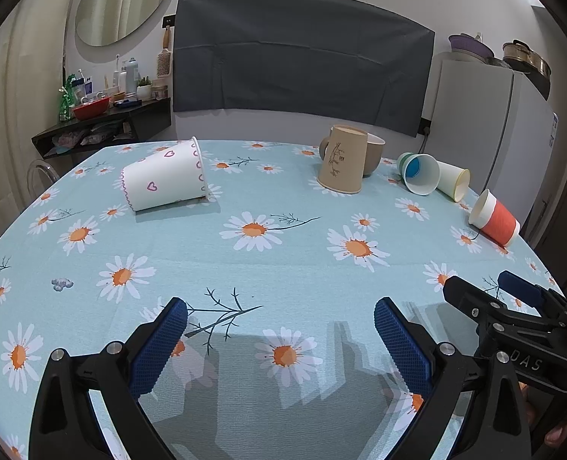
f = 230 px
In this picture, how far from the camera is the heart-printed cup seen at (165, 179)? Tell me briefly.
Around 21.2 cm.
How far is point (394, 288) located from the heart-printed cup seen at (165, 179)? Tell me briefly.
approx 24.2 cm
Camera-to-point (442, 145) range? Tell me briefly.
Somewhere near 86.5 cm.
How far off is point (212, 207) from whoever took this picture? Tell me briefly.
25.4 cm or so.
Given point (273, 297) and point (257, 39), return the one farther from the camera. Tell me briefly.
That would be point (257, 39).
